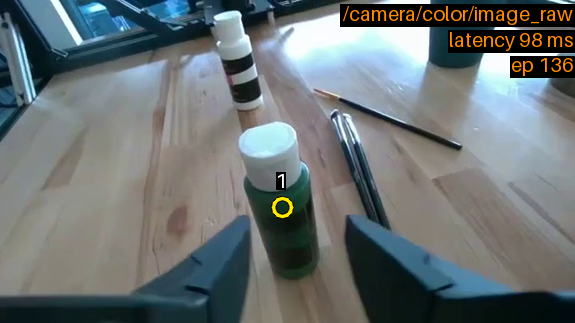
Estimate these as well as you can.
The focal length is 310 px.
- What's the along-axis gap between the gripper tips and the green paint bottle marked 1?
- Approximately 3.8 cm.
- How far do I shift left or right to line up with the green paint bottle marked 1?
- Left 0.6 cm.
